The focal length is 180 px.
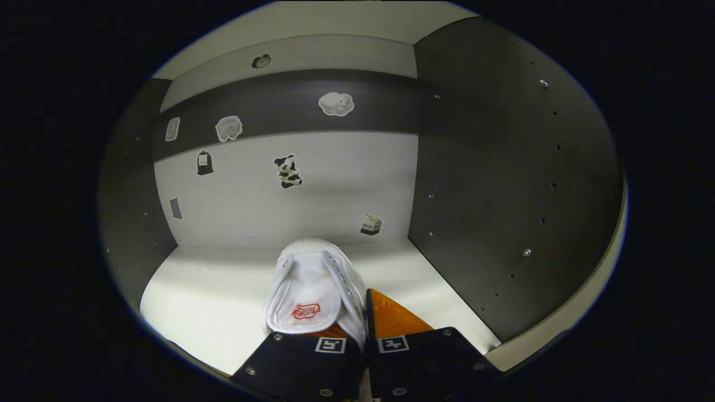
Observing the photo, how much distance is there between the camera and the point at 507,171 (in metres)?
0.12

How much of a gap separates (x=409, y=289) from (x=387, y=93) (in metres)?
0.32

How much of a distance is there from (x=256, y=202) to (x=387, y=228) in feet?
0.76

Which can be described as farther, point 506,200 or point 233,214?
point 233,214

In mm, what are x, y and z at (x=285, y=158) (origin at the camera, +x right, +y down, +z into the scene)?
(-105, -77, 234)

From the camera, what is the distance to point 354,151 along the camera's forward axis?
0.25m

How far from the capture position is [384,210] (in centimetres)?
30.3

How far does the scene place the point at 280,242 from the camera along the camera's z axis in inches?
11.37

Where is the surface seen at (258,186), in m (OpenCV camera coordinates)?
(-0.153, -0.033, 0.240)

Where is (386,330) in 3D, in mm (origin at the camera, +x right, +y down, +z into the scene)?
(16, 79, 75)

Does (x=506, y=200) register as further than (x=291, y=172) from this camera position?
No

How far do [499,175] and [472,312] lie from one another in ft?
0.60

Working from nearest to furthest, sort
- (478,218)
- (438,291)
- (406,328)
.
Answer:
(406,328) → (478,218) → (438,291)

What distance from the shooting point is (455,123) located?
0.554 ft

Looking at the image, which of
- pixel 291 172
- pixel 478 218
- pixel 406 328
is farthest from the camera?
pixel 291 172

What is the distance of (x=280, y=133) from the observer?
216mm

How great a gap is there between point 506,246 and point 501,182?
0.222 feet

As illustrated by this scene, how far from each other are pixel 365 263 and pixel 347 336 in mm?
202

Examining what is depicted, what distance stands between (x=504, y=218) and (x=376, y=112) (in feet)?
0.74

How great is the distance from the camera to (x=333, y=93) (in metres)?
0.21

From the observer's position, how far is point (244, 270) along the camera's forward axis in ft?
0.76

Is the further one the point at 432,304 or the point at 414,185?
the point at 414,185

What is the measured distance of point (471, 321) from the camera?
0.442ft
